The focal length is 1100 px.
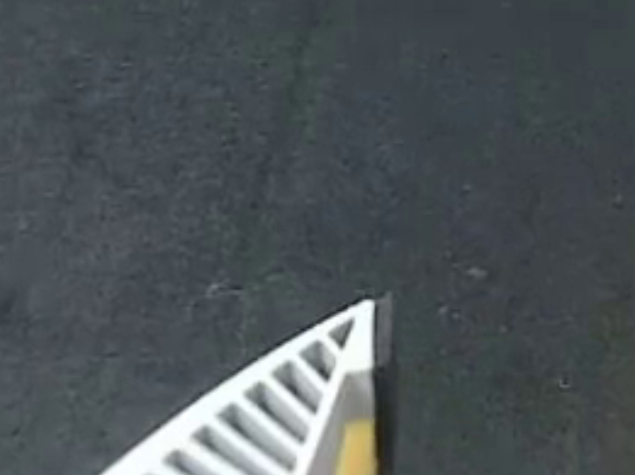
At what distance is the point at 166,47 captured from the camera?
1.054 feet

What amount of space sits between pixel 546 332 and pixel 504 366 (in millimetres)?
14

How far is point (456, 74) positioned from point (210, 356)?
109 millimetres

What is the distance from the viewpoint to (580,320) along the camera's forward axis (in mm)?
255

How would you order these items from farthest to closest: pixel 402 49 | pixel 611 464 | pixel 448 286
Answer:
pixel 402 49
pixel 448 286
pixel 611 464

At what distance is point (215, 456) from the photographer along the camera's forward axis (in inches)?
4.08

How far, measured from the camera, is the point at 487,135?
0.293 m

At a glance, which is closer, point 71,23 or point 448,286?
point 448,286

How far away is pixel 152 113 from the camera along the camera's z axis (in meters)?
0.304

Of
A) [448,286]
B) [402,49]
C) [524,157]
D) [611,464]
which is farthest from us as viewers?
[402,49]

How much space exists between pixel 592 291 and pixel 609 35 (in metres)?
0.093

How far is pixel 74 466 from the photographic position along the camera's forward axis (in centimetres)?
24.2

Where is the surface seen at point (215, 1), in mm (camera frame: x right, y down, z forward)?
(-31, -71, 333)

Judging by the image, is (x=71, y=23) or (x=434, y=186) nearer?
(x=434, y=186)

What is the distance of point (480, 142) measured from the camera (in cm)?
29.2

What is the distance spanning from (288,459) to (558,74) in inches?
8.84

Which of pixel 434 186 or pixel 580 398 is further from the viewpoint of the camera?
pixel 434 186

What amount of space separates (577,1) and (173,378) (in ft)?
0.546

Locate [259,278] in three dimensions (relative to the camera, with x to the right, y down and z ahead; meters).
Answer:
(-0.014, 0.010, 0.268)

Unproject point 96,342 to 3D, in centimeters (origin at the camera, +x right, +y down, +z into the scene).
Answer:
(-4.9, 2.3, 26.0)

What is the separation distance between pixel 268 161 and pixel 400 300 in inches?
2.18

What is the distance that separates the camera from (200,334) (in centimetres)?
25.9

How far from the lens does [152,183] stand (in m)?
0.289
